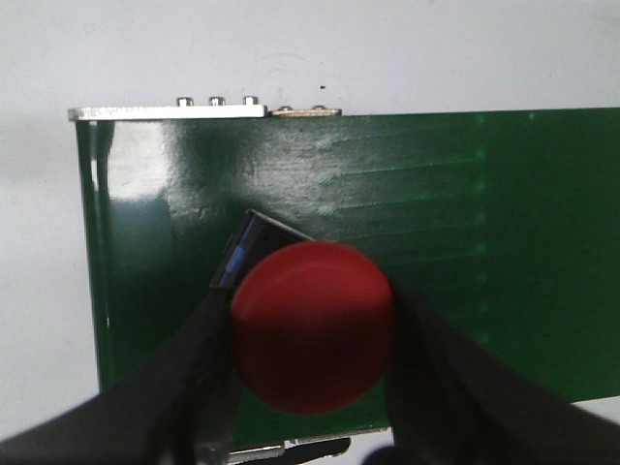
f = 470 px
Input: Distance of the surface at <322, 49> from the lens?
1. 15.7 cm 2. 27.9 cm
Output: 2
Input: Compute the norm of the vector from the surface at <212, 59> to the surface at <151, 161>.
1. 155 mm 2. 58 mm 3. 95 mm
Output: 3
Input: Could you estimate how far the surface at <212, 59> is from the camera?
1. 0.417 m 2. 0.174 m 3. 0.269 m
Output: 3
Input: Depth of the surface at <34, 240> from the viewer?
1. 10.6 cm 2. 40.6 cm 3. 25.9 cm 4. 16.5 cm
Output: 3
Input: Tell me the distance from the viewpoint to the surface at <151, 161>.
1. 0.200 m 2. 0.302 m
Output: 1
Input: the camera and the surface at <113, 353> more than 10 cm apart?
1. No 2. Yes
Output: 2
